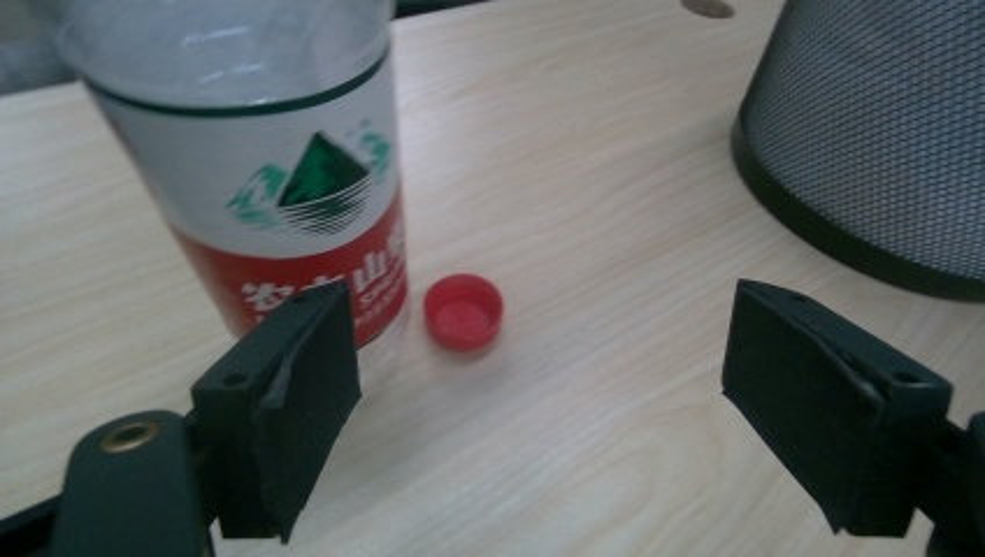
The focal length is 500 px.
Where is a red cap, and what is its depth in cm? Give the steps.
Pixel: (463, 300)
Edges: (426, 312), (502, 312)
Apparent size = 502 - 426 = 76 px
Real size: about 3.2 cm
Depth = focal length * real size / apparent size = 500 * 3.2 / 76 = 21.1 cm
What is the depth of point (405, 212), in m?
0.25
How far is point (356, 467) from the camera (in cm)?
17.0
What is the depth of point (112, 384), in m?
0.18
